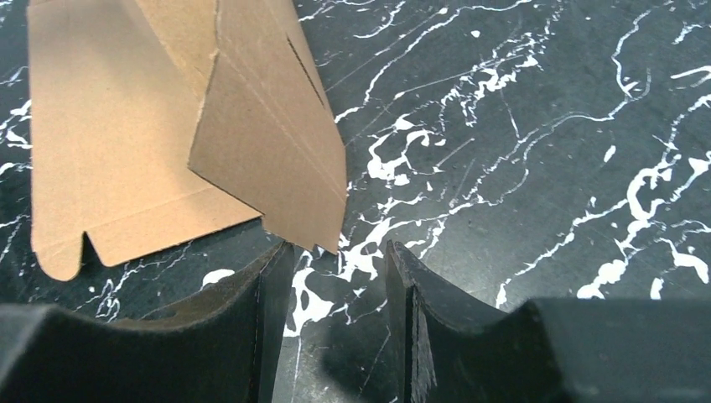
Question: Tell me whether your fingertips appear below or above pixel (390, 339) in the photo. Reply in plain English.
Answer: In the photo, the fingertips are above pixel (390, 339).

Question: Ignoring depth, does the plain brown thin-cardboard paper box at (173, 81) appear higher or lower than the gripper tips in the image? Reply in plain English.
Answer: In the image, the plain brown thin-cardboard paper box at (173, 81) appears higher than the gripper tips.

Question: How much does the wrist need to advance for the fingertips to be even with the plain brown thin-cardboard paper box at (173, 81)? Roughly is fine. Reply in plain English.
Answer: In the gripper's forward direction, the gap from the tips to the plain brown thin-cardboard paper box at (173, 81) measures 135 mm.

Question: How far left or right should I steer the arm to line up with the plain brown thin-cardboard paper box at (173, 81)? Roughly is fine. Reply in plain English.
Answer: To line the gripper up with the plain brown thin-cardboard paper box at (173, 81), it needs to move 111 mm left.

